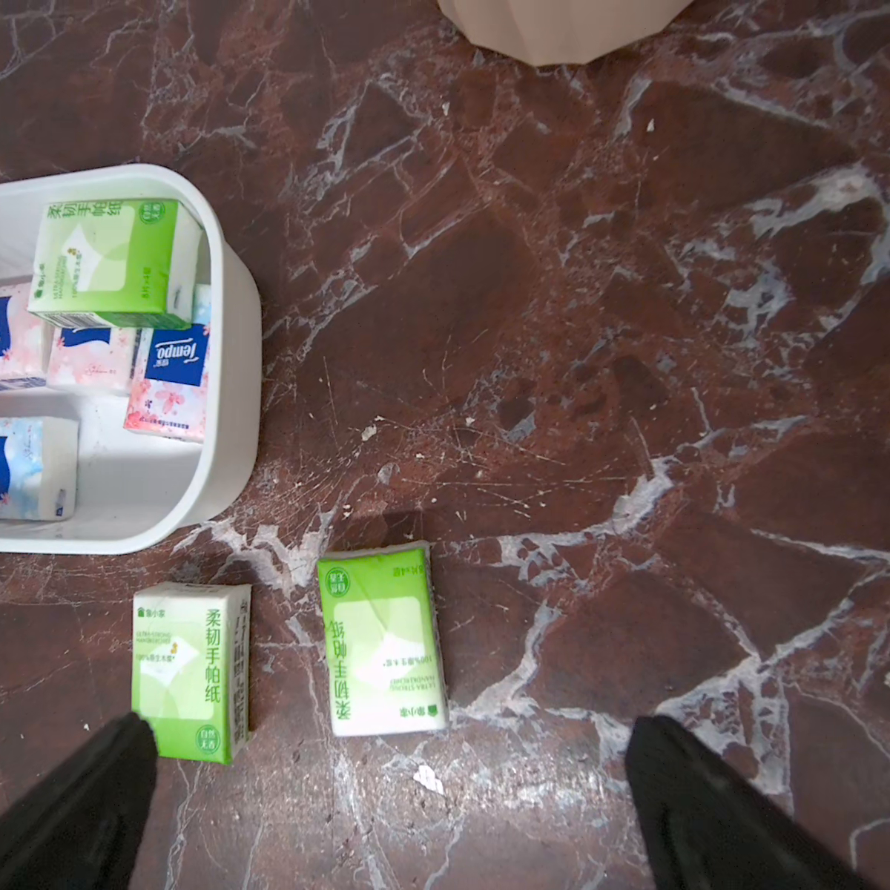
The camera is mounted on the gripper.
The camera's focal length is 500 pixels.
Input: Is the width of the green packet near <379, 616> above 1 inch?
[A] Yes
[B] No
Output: A
